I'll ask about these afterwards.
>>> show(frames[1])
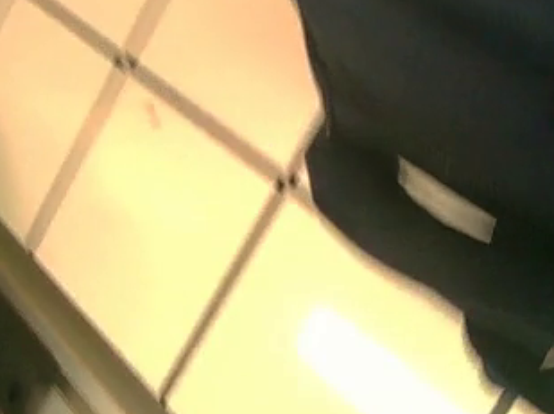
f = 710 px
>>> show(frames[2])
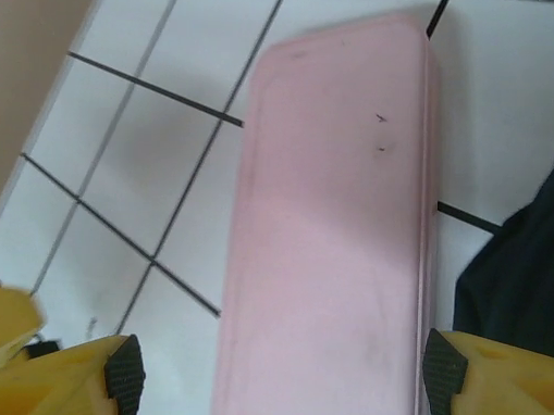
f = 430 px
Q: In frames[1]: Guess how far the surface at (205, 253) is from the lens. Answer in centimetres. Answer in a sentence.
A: The depth at the surface at (205, 253) is 27.5 centimetres.
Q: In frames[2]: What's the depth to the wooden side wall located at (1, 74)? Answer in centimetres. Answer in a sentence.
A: Relative to the camera, the wooden side wall located at (1, 74) sits at a depth of 38.0 centimetres.
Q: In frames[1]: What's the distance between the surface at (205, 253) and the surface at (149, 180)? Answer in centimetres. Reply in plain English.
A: Straight-line distance, the surface at (205, 253) to the surface at (149, 180): 4.2 centimetres.
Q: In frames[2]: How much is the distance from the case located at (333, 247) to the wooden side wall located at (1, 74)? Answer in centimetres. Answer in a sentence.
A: As the crow flies, the case located at (333, 247) to the wooden side wall located at (1, 74) is 36.7 centimetres.
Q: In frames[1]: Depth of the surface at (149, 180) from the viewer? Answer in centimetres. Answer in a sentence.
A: From where the picture was taken, the surface at (149, 180) is about 29.2 centimetres away.
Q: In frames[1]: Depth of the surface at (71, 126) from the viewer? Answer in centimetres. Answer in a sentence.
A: The camera sees the surface at (71, 126) at a depth of 31.9 centimetres.
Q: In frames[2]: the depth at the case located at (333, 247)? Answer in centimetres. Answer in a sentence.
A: The camera's distance to the case located at (333, 247) comes out to 17.5 centimetres.
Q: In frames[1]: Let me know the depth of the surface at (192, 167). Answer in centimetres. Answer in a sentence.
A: Relative to the camera, the surface at (192, 167) sits at a depth of 28.1 centimetres.
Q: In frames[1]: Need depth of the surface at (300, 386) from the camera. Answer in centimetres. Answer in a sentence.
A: The surface at (300, 386) lies at roughly 25.0 centimetres from the camera.
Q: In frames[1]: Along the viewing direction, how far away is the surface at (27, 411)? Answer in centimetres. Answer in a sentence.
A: Along the camera's viewing axis, the surface at (27, 411) is 31.4 centimetres out.
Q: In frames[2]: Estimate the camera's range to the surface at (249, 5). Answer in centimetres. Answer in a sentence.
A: Seen from the camera, the surface at (249, 5) lies at a depth of 27.3 centimetres.
